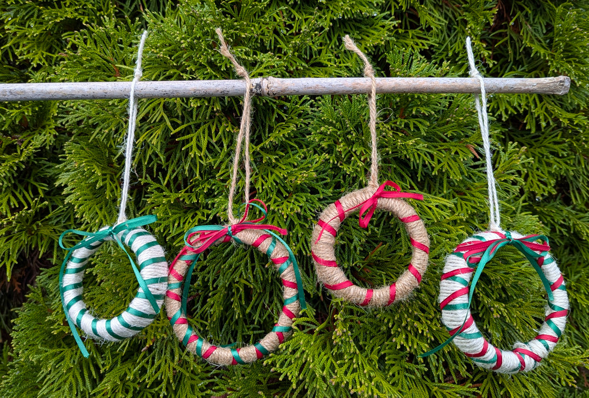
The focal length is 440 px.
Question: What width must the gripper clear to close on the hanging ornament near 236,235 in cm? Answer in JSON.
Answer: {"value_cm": 8.5}

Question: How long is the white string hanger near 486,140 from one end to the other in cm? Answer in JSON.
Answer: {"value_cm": 14.2}

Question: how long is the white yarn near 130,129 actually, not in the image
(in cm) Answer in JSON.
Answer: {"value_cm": 13.9}

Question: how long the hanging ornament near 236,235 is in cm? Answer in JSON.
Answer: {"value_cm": 23.8}

